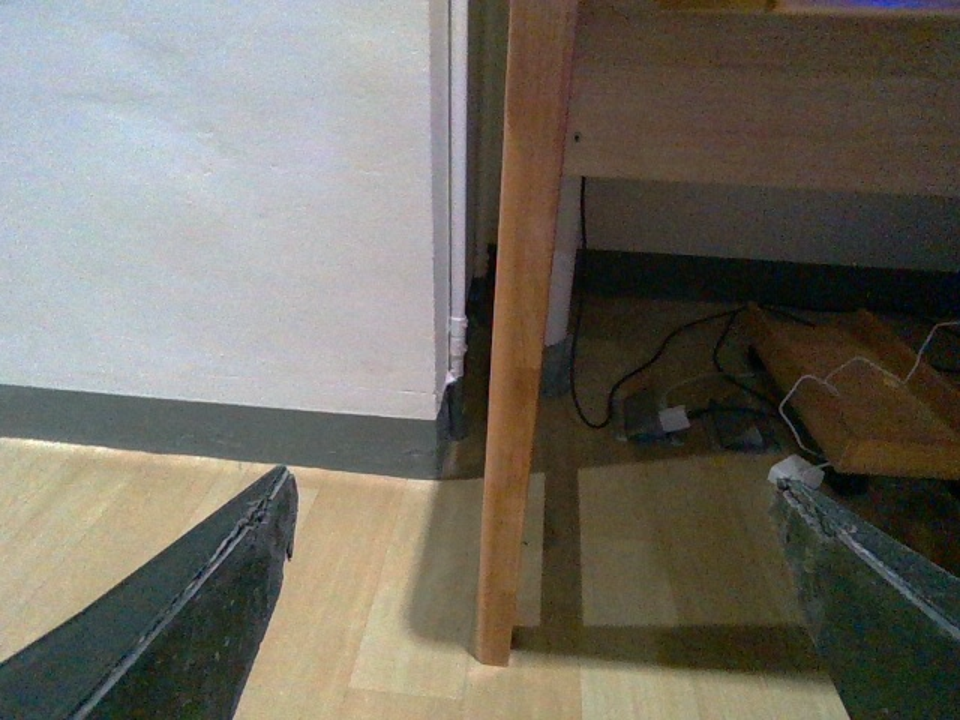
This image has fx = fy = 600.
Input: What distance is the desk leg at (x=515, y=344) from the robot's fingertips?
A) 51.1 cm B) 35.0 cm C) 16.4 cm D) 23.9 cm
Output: B) 35.0 cm
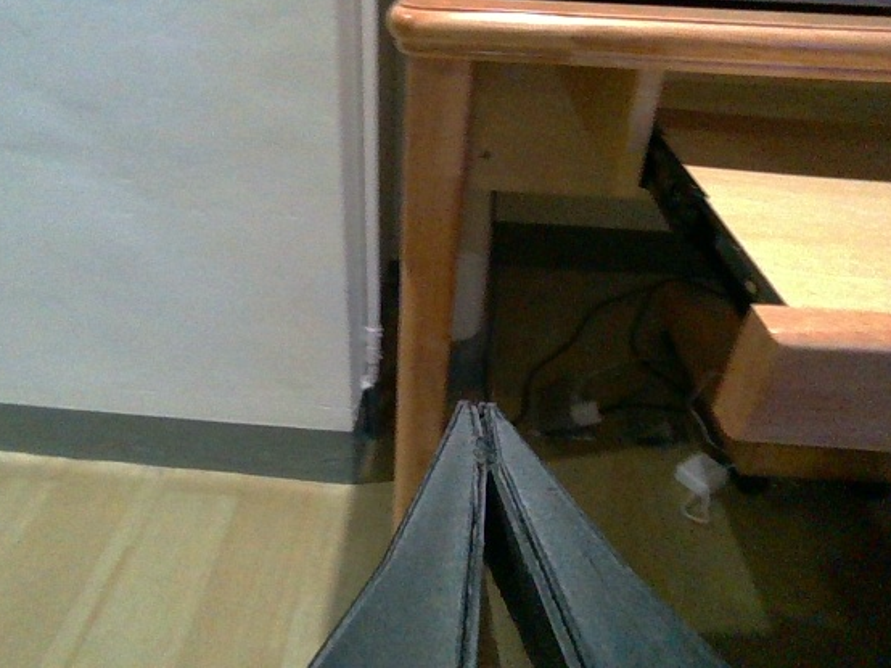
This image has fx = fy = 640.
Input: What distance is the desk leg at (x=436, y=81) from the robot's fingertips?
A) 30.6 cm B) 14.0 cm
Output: A) 30.6 cm
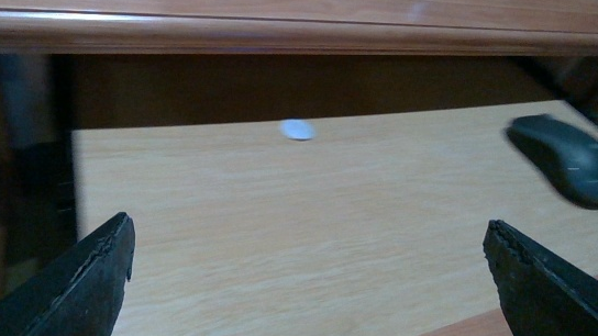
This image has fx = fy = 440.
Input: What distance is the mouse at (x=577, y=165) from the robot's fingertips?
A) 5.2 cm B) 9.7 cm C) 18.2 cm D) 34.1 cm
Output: D) 34.1 cm
